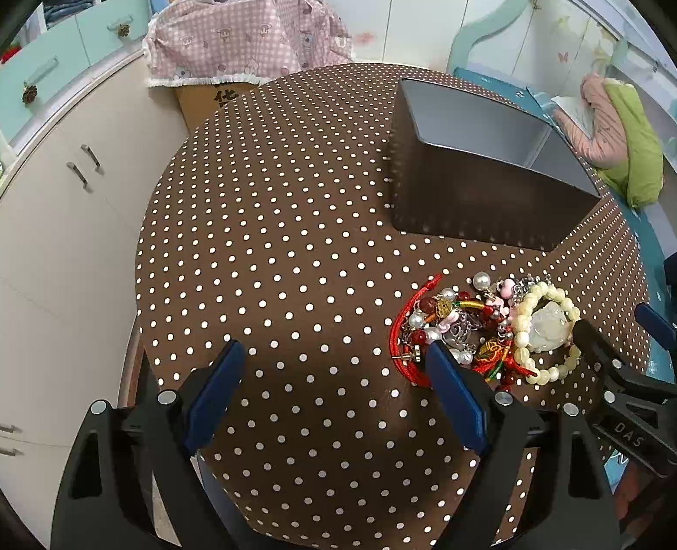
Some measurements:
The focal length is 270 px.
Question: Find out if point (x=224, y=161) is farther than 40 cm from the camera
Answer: Nope

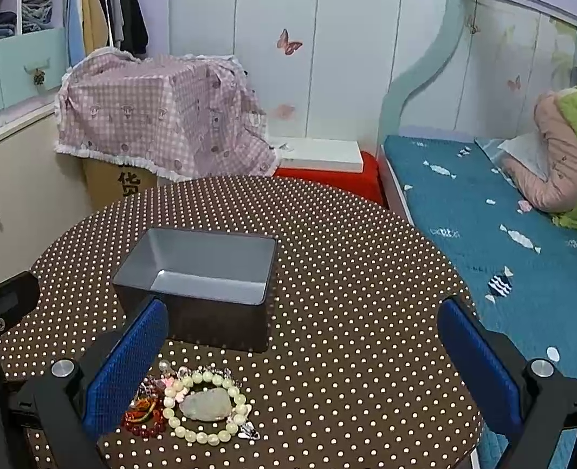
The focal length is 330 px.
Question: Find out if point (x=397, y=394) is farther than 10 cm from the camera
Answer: Yep

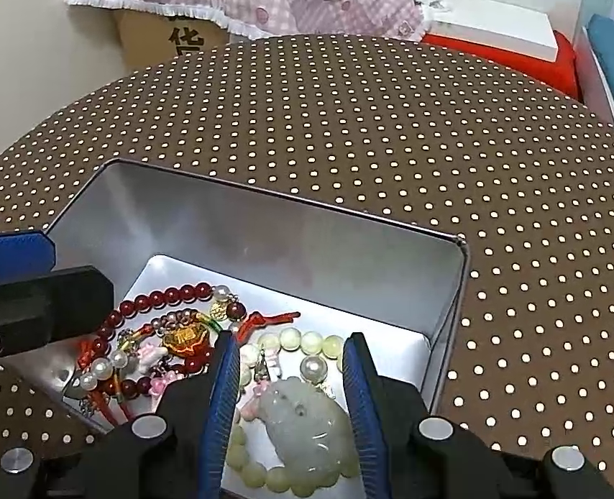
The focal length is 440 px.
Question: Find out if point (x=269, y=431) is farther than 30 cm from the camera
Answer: Nope

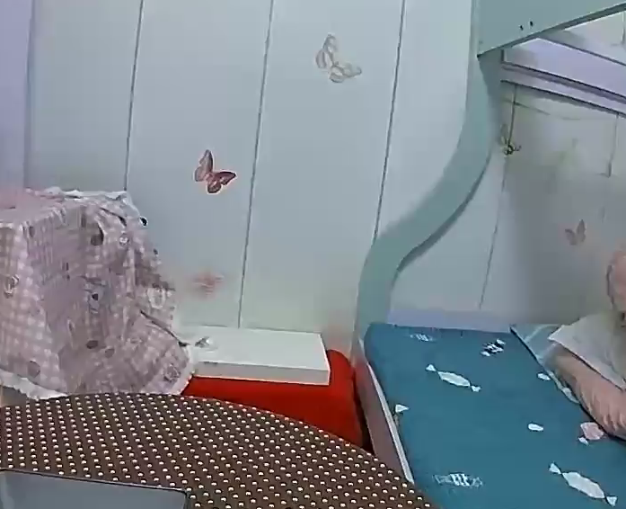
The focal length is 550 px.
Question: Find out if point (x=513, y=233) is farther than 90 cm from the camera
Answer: Yep

